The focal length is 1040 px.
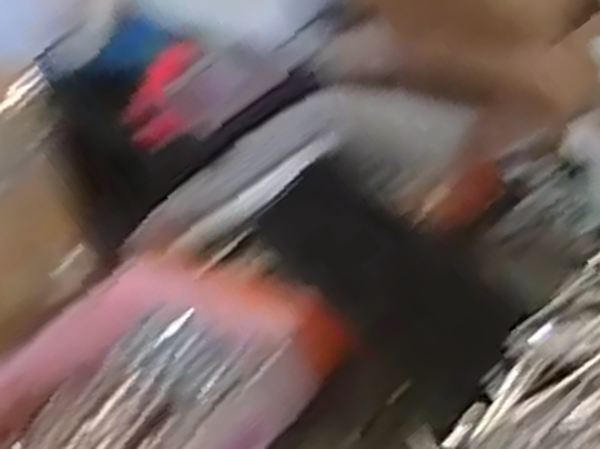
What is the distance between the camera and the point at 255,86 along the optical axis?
2.116 feet

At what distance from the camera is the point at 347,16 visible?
72.1 centimetres

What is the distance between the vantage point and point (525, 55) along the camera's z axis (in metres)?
0.641

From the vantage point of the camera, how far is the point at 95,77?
0.731m

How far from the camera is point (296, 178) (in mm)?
605

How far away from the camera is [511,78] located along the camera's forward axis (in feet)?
2.181

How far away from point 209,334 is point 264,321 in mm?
32

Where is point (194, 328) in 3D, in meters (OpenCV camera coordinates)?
(-0.054, 0.055, 0.584)

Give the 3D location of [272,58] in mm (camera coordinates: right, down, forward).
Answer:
(-17, -116, 737)

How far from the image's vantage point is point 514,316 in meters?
0.614

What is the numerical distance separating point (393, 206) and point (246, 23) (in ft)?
0.634

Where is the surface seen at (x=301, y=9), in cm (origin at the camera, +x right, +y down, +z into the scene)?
(0.3, -14.8, 72.3)

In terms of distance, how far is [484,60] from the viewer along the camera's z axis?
67.4 centimetres

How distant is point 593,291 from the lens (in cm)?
56.9
